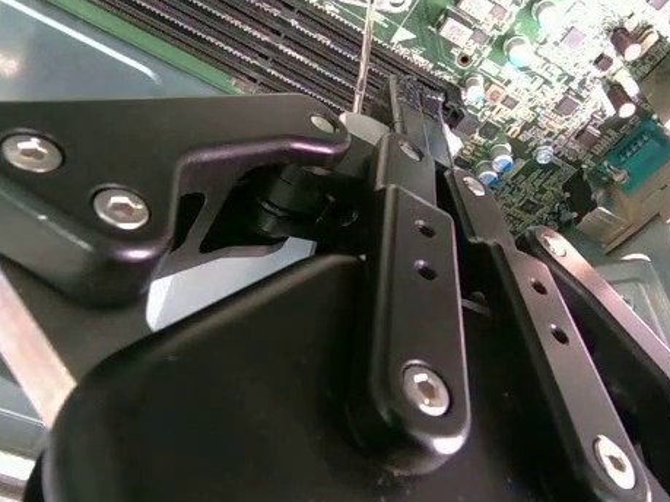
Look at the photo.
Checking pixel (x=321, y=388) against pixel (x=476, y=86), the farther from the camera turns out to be pixel (x=476, y=86).
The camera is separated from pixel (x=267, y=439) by 2.5 inches.
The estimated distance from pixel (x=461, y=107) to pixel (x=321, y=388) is 6.0 inches.
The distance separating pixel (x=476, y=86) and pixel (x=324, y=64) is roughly 2.2 inches.
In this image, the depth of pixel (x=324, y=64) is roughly 8.2 inches.
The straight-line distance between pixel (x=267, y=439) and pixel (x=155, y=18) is 7.0 inches.
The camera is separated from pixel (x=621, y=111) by 7.8 inches.
